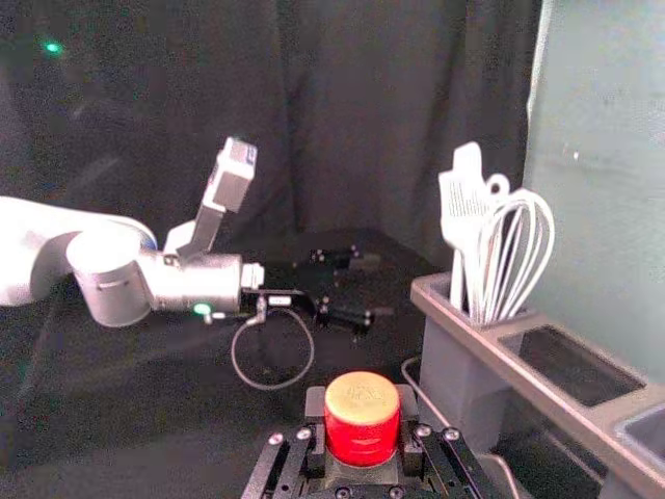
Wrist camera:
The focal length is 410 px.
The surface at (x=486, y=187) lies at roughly 28 cm from the camera.
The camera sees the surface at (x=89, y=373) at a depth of 46 cm.
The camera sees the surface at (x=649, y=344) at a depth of 71 cm.
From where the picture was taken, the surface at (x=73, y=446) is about 37 cm away.
